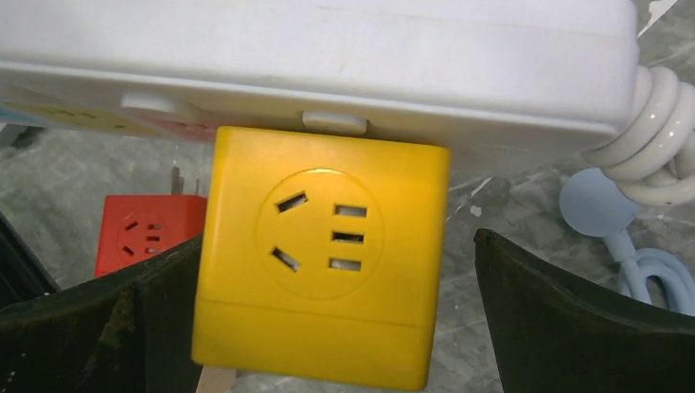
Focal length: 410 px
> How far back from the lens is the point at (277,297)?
95 millimeters or so.
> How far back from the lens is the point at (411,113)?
78 millimeters or so.
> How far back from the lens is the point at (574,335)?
76 millimeters or so.
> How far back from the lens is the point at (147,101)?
88 millimeters or so.
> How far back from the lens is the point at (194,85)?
80 millimeters or so.
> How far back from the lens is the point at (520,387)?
104 millimeters or so.
